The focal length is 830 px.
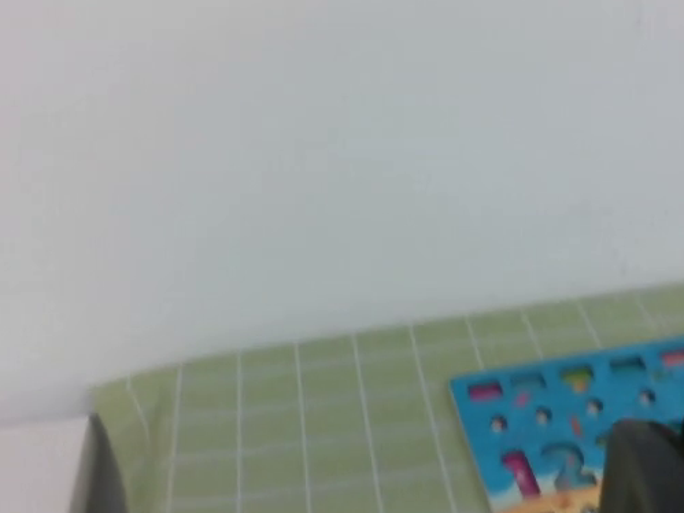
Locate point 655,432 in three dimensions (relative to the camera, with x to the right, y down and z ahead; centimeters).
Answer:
(4.0, 2.2, 10.6)

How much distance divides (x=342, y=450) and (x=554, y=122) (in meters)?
0.29

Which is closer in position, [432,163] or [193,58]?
[193,58]

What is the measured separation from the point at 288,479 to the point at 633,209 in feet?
1.15

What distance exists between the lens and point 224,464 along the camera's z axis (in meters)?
0.62

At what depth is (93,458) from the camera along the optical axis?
0.70 meters

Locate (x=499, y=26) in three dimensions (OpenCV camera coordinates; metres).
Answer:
(0.108, -0.158, 0.575)

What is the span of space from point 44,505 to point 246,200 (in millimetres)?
282

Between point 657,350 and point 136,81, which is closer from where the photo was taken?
point 136,81

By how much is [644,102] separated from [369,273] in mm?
249

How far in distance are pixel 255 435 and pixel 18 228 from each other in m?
0.24

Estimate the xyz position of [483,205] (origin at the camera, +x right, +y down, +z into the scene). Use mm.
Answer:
(112, -41, 663)

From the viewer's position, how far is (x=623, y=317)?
0.70 metres

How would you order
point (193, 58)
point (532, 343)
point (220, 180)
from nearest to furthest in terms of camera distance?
point (193, 58) < point (220, 180) < point (532, 343)

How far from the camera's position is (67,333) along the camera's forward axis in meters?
0.69

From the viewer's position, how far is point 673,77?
61.3 cm

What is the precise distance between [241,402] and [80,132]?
0.24 m

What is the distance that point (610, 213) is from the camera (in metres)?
0.68

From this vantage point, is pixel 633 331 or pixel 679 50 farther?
pixel 633 331

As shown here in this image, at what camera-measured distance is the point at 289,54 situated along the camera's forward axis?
57.1cm

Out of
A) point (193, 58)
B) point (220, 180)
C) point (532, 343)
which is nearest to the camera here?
point (193, 58)

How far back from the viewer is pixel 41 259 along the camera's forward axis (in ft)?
2.13

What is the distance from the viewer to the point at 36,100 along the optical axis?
574 mm
